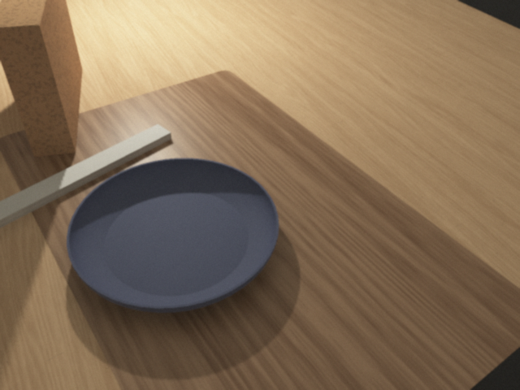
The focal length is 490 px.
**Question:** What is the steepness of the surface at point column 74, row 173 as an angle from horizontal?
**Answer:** 0 degrees

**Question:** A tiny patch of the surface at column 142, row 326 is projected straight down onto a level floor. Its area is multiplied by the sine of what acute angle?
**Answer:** 90 degrees

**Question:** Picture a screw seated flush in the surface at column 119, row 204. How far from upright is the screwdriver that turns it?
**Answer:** 22 degrees

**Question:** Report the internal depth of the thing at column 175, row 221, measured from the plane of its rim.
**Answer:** 2.2 cm

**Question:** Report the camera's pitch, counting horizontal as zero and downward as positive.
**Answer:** 42 degrees

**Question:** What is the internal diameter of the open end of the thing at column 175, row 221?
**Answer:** 18.3 cm

